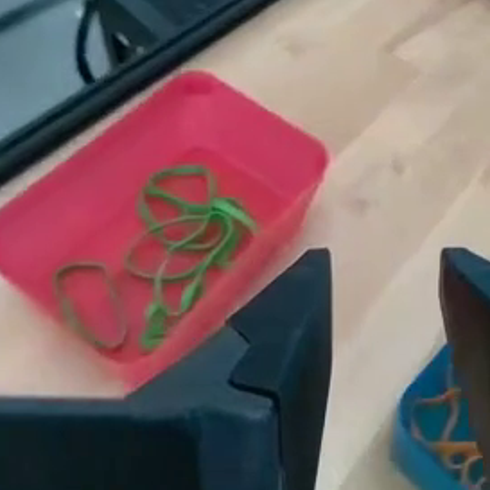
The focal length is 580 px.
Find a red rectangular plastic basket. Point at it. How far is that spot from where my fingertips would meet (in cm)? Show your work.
Where the fingertips would meet: pixel (383, 284), depth: about 11.0 cm
Red rectangular plastic basket: pixel (58, 219), depth: about 36.0 cm
Forward = object depth - fingertip depth = 36.0 - 11.0 = 25.0 cm
Right of the fingertips: about -17.9 cm
Down from the fingertips: about 0.4 cm
Total distance = sqrt(forward^2 + right^2 + down^2) = sqrt(25.0^2 + (-17.9)^2 + 0.4^2) = 30.8 cm
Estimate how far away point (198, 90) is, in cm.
40.4
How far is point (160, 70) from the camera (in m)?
0.479
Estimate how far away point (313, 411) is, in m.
0.090
